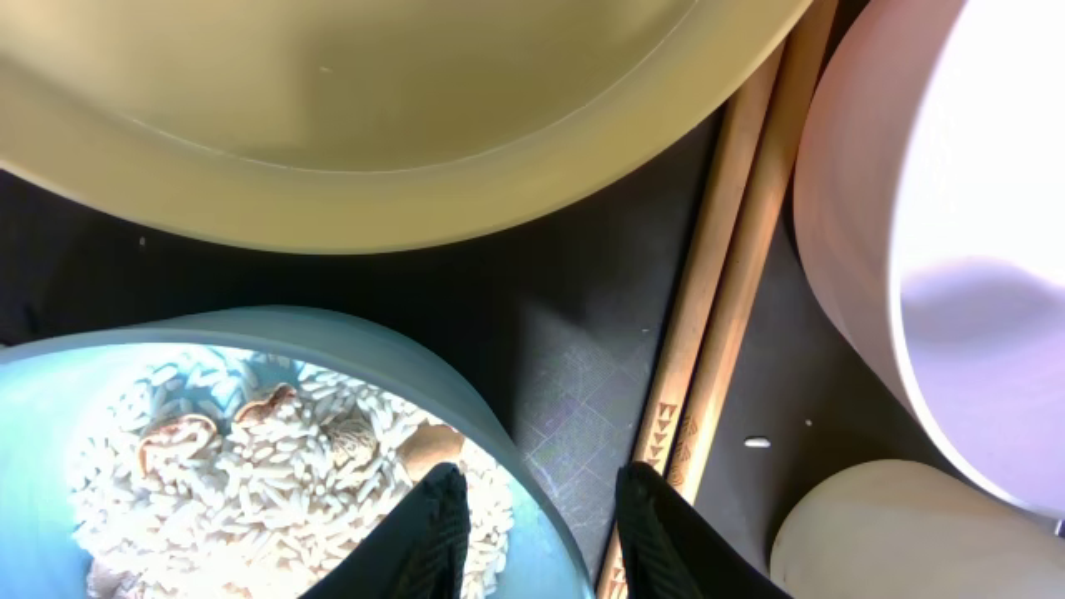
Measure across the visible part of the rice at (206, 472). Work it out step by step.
True size ≈ 6.6 cm
Edges: (69, 472), (406, 472)
Size in the image = 406 − 69 = 337 px
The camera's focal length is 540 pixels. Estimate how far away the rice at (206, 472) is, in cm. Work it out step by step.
Distance from the camera = focal length × true size ÷ size in the image = 540 × 6.6 ÷ 337 = 10.6 cm
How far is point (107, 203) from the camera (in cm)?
8.3
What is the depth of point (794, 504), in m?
0.143
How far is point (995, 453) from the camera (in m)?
0.097
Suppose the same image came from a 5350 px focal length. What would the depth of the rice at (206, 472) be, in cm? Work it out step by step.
Distance from the camera = focal length × true size ÷ size in the image = 5350 × 6.6 ÷ 337 = 104.8 cm
